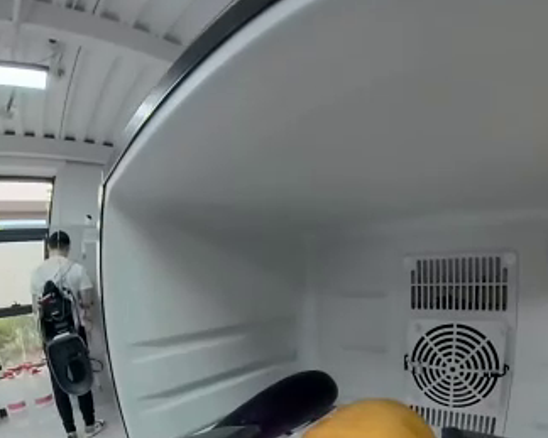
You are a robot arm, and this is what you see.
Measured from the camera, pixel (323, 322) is twenty-six centimetres away.
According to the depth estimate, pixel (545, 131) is seven centimetres from the camera.
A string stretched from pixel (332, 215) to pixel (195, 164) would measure twelve centimetres.
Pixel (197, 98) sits ten centimetres from the camera.
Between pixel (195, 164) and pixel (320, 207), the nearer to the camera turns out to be pixel (195, 164).
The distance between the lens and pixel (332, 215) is twenty-one centimetres.
